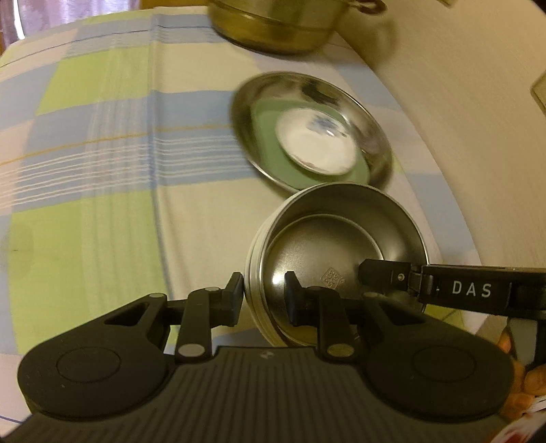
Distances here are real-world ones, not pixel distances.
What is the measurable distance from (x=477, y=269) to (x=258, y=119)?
0.927 feet

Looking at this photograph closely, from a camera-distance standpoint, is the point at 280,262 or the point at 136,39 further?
the point at 136,39

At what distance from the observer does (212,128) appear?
28.7cm

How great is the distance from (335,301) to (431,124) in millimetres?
478

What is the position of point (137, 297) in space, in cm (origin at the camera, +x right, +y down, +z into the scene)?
(-11.1, 7.0, 19.1)

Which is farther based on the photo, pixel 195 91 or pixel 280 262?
pixel 195 91

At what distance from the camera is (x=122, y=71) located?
0.292m

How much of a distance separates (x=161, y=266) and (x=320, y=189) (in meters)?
0.150

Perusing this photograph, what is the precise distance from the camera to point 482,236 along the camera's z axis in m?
0.334

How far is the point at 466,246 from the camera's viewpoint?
0.335 metres

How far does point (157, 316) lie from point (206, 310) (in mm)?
18

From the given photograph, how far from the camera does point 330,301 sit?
0.092m

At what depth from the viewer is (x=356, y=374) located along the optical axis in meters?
0.050

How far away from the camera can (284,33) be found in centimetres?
34.5

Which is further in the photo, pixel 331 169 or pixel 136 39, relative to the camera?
pixel 136 39

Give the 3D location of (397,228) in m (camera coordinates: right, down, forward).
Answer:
(0.095, 0.009, 0.169)

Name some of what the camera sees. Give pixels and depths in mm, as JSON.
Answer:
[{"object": "steel bowl", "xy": [328, 251], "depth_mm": 181}, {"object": "steel plate", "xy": [374, 136], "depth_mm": 319}, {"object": "green dish", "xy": [270, 136], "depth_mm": 299}, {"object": "checked bench", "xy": [102, 170], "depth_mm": 227}]

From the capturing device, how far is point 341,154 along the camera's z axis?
0.303 meters
